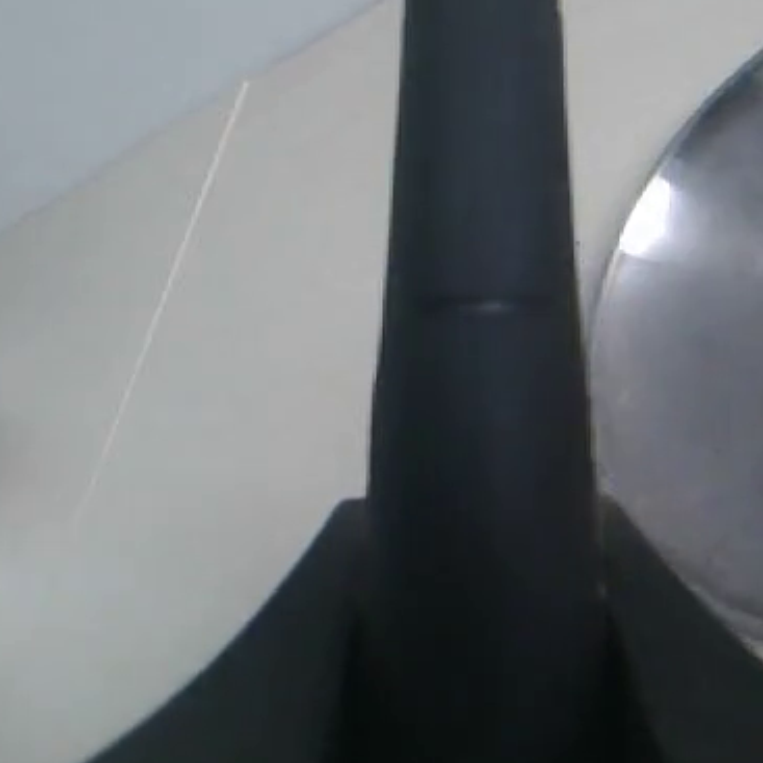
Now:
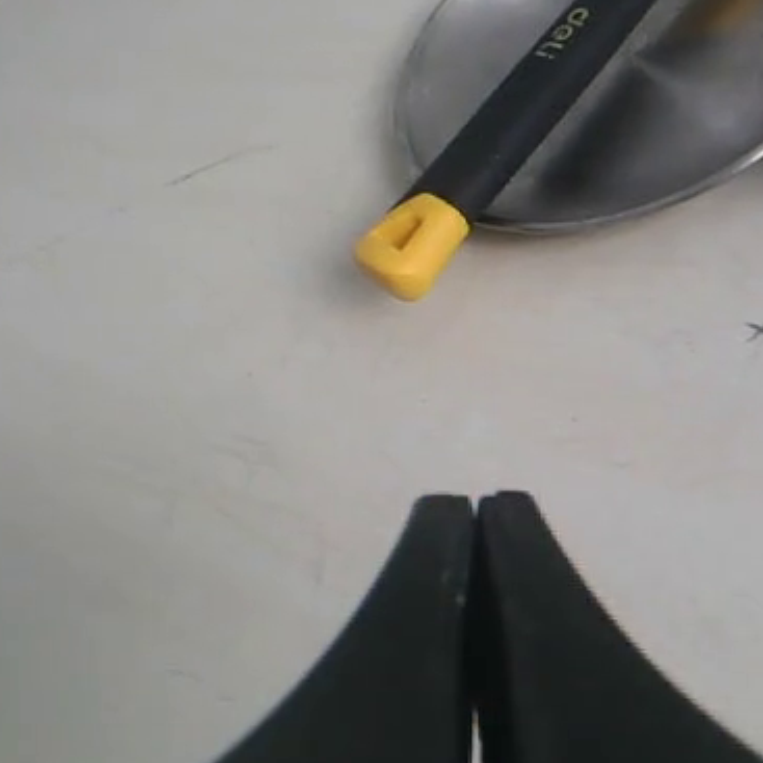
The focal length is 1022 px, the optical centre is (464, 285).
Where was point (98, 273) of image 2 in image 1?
hidden
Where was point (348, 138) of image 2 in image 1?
hidden
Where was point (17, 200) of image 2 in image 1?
[198, 614]
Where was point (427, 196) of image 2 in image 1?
hidden
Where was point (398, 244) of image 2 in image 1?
hidden
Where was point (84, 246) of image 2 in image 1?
hidden
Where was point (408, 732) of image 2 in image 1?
on the gripper
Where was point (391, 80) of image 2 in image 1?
hidden
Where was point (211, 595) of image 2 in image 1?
out of view
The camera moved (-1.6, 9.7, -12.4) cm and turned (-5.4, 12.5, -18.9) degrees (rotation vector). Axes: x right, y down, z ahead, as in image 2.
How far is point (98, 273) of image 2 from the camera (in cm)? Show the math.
Match in image 1: hidden, so can't triangulate
Estimated depth ≈ 51.4 cm
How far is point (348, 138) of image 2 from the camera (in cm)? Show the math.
Match in image 1: hidden, so can't triangulate
Estimated depth ≈ 48.0 cm
